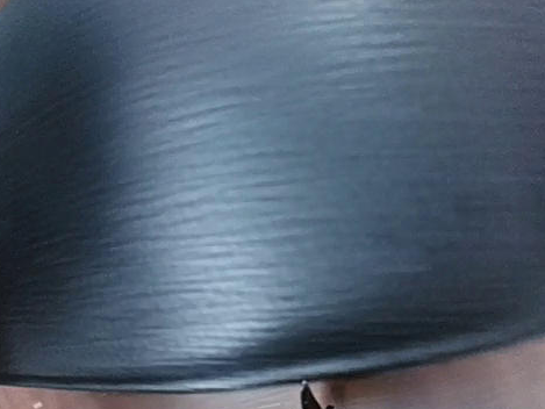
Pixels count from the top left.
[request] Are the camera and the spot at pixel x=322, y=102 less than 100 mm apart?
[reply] Yes.
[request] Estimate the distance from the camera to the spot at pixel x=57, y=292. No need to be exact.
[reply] It's about 121 mm away.
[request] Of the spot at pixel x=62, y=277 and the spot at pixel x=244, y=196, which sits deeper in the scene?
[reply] The spot at pixel x=62, y=277, I'd say.
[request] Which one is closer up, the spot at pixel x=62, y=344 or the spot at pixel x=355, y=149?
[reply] That's the spot at pixel x=355, y=149.
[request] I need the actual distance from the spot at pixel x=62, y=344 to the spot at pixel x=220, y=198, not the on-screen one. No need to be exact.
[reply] ~90 mm
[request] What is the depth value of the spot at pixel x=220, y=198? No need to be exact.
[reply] Close to 94 mm.
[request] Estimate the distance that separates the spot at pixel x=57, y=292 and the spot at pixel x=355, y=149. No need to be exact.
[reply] It's about 108 mm.
